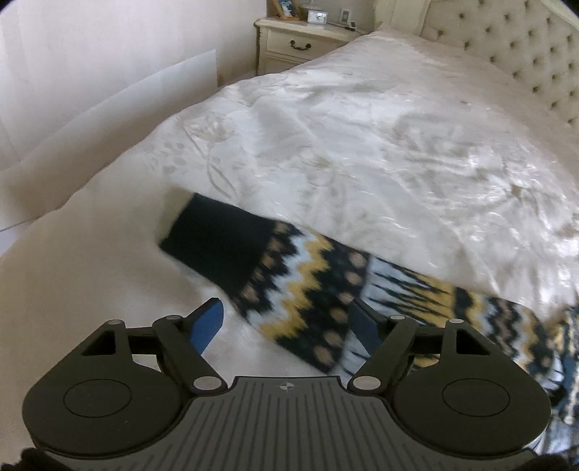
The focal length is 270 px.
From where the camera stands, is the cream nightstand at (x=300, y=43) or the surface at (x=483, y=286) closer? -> surface at (x=483, y=286)
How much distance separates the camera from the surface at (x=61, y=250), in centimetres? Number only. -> 15.9
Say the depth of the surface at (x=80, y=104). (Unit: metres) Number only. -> 0.581
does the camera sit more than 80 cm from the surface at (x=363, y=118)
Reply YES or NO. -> NO
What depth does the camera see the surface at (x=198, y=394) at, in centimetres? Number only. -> 5.7
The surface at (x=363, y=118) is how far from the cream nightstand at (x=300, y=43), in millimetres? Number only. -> 1076
